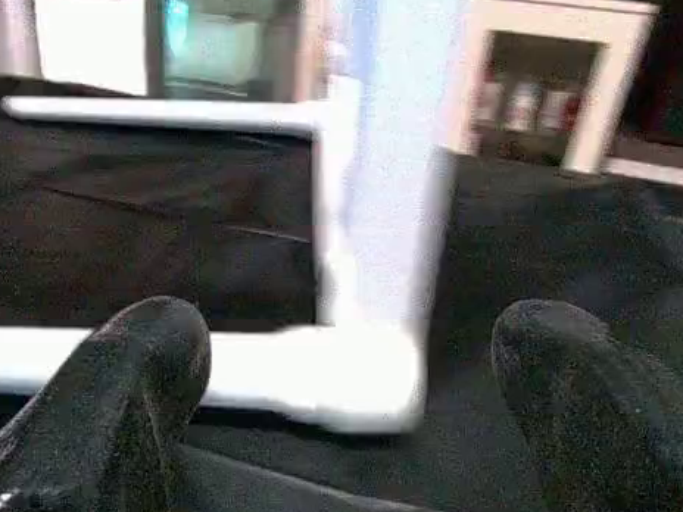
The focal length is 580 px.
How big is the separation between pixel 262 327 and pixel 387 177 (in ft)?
0.43

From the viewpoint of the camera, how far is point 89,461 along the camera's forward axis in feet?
0.18

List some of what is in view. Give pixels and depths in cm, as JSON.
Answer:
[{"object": "corner socket", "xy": [365, 368], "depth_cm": 25.3}]

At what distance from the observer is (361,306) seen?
0.25 meters

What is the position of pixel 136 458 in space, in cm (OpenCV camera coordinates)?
(-2.4, 2.4, 6.6)

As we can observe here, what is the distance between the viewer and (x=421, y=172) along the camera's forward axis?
22.7 centimetres

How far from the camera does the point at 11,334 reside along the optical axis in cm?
26.0

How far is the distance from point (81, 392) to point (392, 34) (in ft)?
0.54

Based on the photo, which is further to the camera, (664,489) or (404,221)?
(404,221)

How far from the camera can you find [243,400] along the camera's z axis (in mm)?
253

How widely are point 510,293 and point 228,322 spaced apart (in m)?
0.18

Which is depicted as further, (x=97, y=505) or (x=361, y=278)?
(x=361, y=278)

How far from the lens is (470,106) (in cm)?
124.2

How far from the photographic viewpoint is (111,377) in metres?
0.07

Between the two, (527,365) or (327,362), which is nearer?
(527,365)

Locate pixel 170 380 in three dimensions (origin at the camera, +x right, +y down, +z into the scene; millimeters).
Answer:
(-24, 17, 78)

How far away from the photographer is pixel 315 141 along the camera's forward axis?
0.66m
